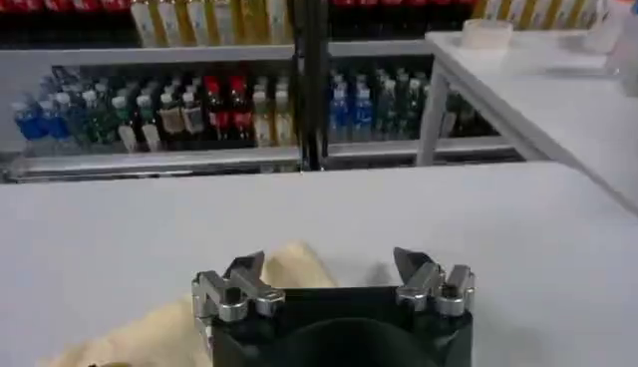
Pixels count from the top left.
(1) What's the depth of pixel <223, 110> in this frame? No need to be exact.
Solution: That's 42 inches.
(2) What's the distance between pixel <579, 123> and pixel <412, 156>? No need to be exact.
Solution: Straight line: 28 inches.
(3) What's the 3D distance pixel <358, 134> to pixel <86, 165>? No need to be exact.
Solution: That's roughly 35 inches.
